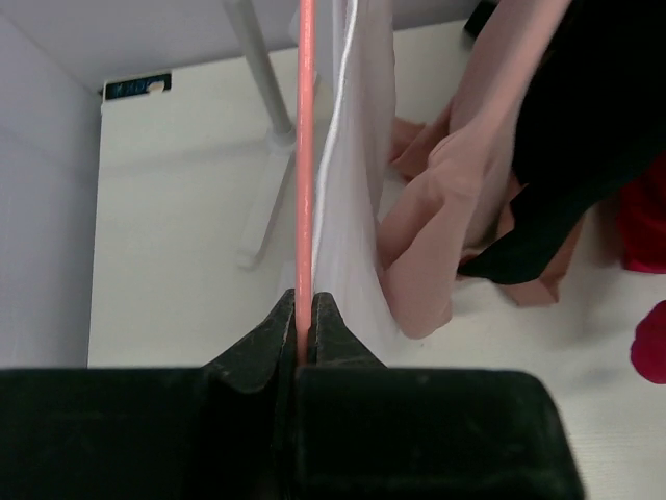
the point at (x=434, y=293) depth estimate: 0.28 metres
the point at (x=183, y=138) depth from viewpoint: 0.60 metres
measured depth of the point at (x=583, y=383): 0.46 metres
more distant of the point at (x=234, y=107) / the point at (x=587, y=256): The point at (x=234, y=107)
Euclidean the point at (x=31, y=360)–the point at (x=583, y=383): 0.64 metres
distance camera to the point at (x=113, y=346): 0.54 metres
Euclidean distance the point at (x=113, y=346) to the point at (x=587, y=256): 0.61 metres
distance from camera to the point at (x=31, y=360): 0.48 metres
